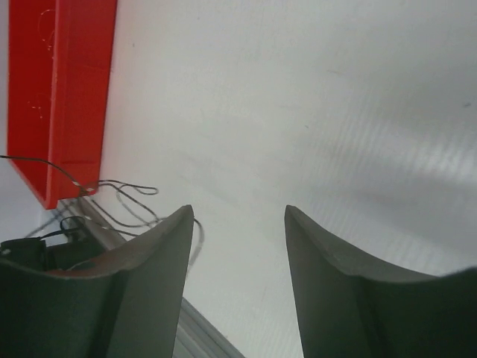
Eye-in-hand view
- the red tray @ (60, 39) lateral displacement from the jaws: 229 mm to the left.
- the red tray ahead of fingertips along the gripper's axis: 297 mm.
